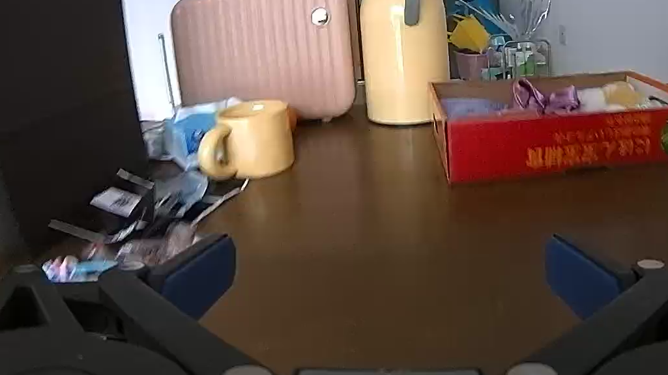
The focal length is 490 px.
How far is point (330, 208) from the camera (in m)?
0.487
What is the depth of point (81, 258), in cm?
36.3
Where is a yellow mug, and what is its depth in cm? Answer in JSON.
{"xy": [252, 138], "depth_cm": 57.1}
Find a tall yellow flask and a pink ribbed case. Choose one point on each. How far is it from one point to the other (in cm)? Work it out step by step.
Tall yellow flask: at (403, 27), depth ~ 72.3 cm
Pink ribbed case: at (263, 46), depth ~ 76.1 cm
Difference in the image plane ~ 22.5 cm
Depth difference = 76.1 - 72.3 = 3.8 cm
Straight-line distance = sqrt(difference in the image plane**2 + depth difference**2) = sqrt(22.5**2 + 3.8**2) = 22.8 cm
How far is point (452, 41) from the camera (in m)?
3.104
